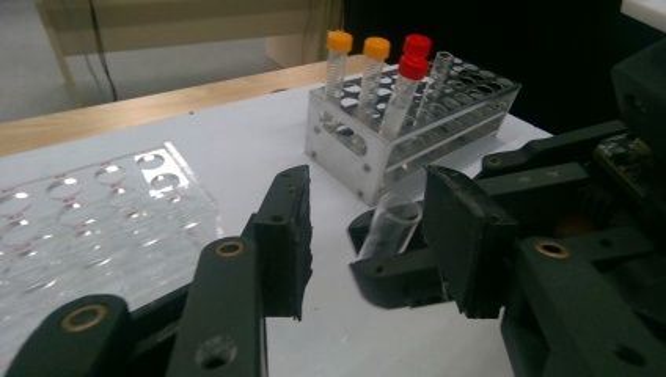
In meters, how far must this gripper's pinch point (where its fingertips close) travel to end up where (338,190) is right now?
0.221

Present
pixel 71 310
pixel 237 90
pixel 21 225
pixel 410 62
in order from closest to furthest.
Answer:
pixel 71 310, pixel 21 225, pixel 410 62, pixel 237 90

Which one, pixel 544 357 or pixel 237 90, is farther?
pixel 237 90

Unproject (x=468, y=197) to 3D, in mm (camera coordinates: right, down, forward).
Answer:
(32, 2, 81)

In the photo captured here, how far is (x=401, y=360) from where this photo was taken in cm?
21.6

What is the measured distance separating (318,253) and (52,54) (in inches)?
98.14

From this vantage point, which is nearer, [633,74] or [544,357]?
[544,357]

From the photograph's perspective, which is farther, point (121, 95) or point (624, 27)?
point (121, 95)

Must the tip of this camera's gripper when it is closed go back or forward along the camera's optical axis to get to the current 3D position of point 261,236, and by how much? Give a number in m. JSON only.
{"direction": "back", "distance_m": 0.035}

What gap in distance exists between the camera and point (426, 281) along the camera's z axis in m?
0.115

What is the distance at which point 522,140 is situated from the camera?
1.490 ft

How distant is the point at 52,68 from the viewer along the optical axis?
185.1 cm

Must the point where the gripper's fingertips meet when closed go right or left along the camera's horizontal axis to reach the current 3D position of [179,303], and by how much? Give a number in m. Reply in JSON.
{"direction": "left", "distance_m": 0.041}

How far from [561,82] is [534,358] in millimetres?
1090

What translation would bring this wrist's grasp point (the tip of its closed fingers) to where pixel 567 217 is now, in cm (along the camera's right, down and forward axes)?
(8.5, 1.0, 2.4)

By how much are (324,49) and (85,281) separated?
6.075 ft

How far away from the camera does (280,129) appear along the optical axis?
15.75 inches

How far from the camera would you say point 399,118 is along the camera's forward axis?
27.2cm

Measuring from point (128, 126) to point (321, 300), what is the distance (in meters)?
0.323

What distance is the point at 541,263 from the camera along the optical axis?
6.4 centimetres

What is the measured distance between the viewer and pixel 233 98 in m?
0.482

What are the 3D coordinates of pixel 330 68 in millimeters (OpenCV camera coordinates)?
(-2, -107, 303)

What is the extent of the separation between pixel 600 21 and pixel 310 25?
48.94 inches

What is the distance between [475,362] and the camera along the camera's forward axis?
0.221 m

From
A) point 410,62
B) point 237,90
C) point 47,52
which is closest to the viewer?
point 410,62

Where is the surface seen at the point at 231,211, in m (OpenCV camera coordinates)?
(-0.087, 0.020, 0.295)

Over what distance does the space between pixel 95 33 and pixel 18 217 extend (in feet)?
4.490
